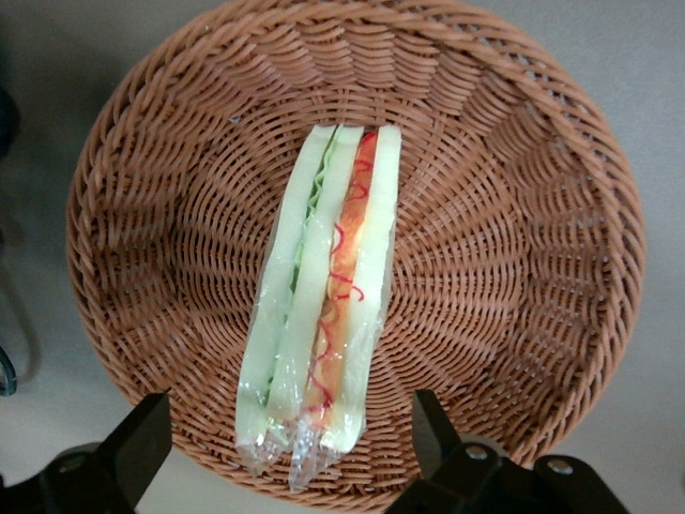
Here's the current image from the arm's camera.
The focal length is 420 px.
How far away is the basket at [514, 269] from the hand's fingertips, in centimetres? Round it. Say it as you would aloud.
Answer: Fourteen centimetres
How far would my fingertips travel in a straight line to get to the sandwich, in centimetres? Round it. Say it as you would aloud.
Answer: Three centimetres
